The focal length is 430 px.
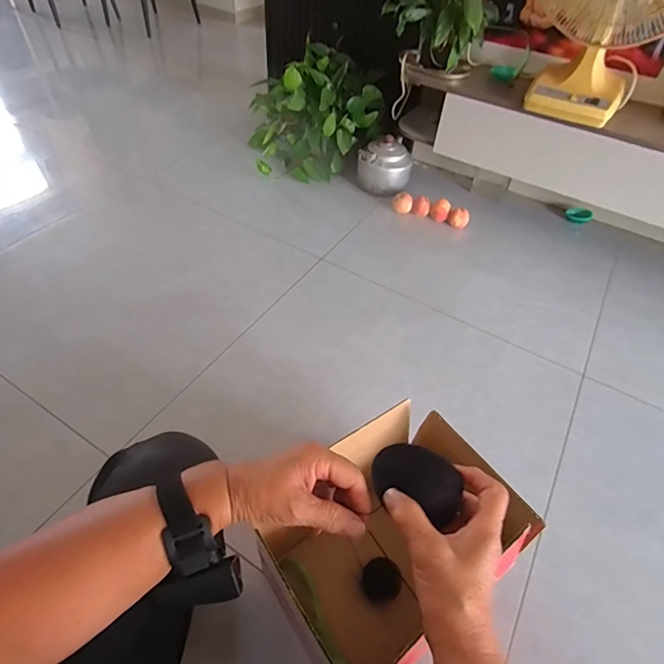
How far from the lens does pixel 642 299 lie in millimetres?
1325

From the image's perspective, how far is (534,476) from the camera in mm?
945

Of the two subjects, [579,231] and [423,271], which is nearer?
[423,271]

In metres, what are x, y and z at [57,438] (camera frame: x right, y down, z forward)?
(-0.560, 0.218, 0.886)

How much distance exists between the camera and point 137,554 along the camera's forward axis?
12.76 inches

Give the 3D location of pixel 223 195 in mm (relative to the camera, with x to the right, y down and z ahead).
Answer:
(-414, -521, 1653)

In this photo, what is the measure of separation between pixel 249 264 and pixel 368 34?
991 mm

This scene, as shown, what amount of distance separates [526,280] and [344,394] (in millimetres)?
747

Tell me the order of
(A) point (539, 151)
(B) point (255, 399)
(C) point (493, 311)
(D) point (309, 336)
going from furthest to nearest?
(A) point (539, 151)
(C) point (493, 311)
(D) point (309, 336)
(B) point (255, 399)

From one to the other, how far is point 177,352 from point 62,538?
749mm

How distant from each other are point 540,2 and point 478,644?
165.8cm

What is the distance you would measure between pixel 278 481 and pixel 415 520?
11.3 cm

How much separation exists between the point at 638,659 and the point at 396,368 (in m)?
0.67

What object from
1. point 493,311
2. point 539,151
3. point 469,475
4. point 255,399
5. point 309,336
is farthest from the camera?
point 539,151

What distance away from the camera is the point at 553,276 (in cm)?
138.0

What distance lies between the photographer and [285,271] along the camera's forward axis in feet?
4.25

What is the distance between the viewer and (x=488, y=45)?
1339 millimetres

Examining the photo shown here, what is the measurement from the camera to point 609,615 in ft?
2.53

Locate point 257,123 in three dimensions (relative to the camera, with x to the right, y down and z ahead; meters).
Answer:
(-0.296, -0.836, 1.737)

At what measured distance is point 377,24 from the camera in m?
1.55

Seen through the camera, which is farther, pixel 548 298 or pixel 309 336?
pixel 548 298

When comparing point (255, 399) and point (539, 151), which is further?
point (539, 151)

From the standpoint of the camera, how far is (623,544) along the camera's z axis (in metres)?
0.85
